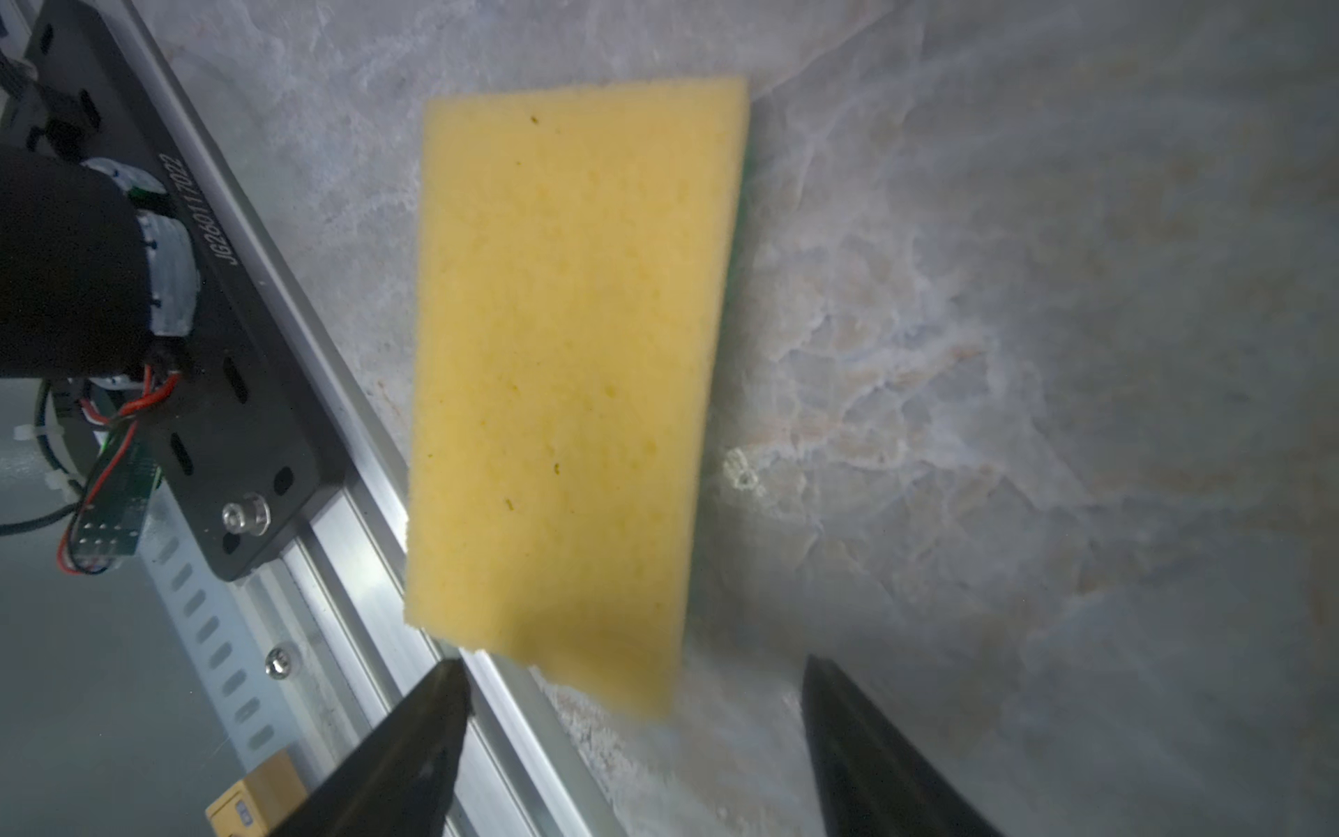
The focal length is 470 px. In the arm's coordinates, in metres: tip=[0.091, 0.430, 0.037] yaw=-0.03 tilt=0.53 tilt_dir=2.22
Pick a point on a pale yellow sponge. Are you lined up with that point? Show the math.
Pale yellow sponge: pixel (579, 184)
Going straight down, the gripper lands at: (661, 631)
Offset right in the picture ≈ -0.010 m
Offset up in the picture ≈ 0.094 m
Picture right, in the arm's axes = (cos(yaw), sin(yaw)) = (cos(-0.03), sin(-0.03)) = (1.000, -0.030)
Picture up, in the arm's axes = (-sin(yaw), cos(yaw)) = (0.030, 1.000)
Move = offset right × picture right + offset up × picture up = -0.010 × (1.000, -0.030) + 0.094 × (0.030, 1.000) = (-0.007, 0.094) m
Goal = tip + move = (0.091, 0.430) + (-0.007, 0.094) = (0.084, 0.524) m
Length of the move = √((-0.007)² + 0.094²) = 0.094 m
Lined up (within 0.02 m)? 0.094 ≥ 0.02, so no
